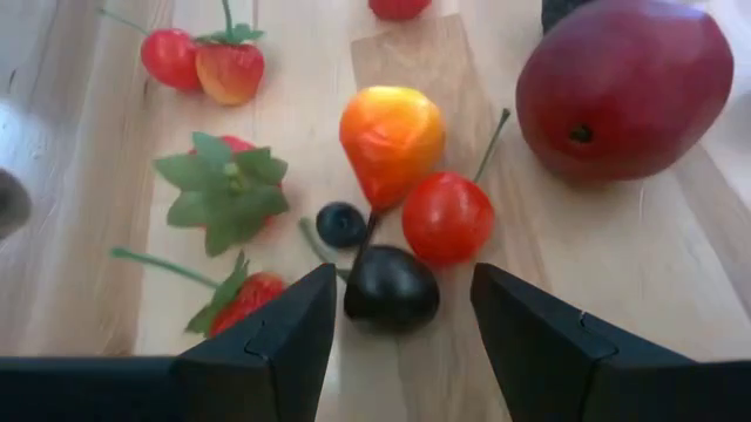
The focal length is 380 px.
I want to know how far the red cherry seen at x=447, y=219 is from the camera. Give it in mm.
approx. 102 millimeters
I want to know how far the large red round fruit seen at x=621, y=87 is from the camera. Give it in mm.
approx. 85 millimeters
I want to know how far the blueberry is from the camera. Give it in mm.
approx. 119 millimeters
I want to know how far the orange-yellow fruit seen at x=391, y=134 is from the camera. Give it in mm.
approx. 109 millimeters
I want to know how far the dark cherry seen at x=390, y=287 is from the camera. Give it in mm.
approx. 101 millimeters
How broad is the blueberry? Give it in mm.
approx. 16 millimeters
